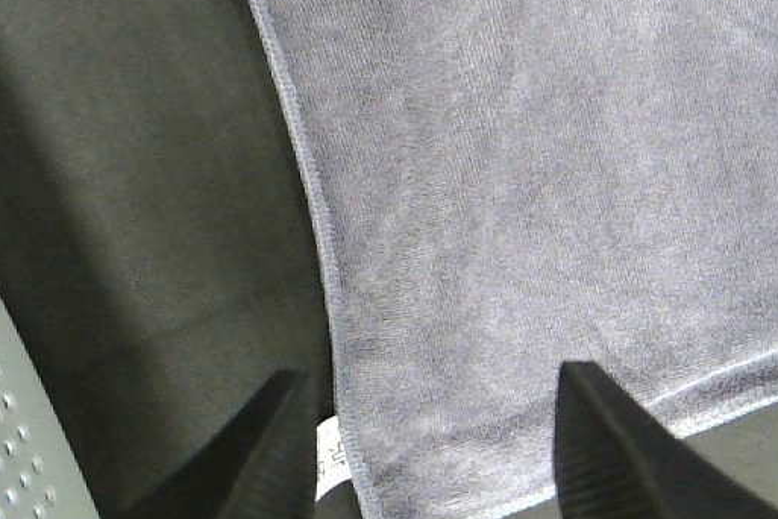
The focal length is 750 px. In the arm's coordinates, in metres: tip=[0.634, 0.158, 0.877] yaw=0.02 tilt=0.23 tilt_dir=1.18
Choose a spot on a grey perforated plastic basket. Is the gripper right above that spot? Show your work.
Grey perforated plastic basket: pixel (18, 507)
Going straight down, the gripper lands at: (383, 249)
Gap right in the picture ≈ -0.102 m
Gap up in the picture ≈ -0.062 m
Picture right, in the arm's axes = (cos(yaw), sin(yaw)) = (cos(0.02), sin(0.02)) = (1.000, 0.020)
Picture up, in the arm's axes = (-sin(yaw), cos(yaw)) = (-0.020, 1.000)
Move = gap right × picture right + gap up × picture up = -0.102 × (1.000, 0.020) + (-0.062) × (-0.020, 1.000) = (-0.101, -0.064) m
Goal = tip + move = (0.634, 0.158) + (-0.101, -0.064) = (0.533, 0.094) m
Length of the move = √((-0.101)² + (-0.064)²) = 0.120 m
Lined up (within 0.02 m)? 0.120 ≥ 0.02, so no
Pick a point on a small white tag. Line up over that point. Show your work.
Small white tag: pixel (332, 462)
Going straight down, the gripper lands at: (383, 249)
Gap right in the picture ≈ -0.017 m
Gap up in the picture ≈ -0.075 m
Picture right, in the arm's axes = (cos(yaw), sin(yaw)) = (cos(0.02), sin(0.02)) = (1.000, 0.020)
Picture up, in the arm's axes = (-sin(yaw), cos(yaw)) = (-0.020, 1.000)
Move = gap right × picture right + gap up × picture up = -0.017 × (1.000, 0.020) + (-0.075) × (-0.020, 1.000) = (-0.016, -0.075) m
Goal = tip + move = (0.634, 0.158) + (-0.016, -0.075) = (0.618, 0.083) m
Length of the move = √((-0.016)² + (-0.075)²) = 0.077 m
Already lined up (within 0.02 m)? 0.077 ≥ 0.02, so no
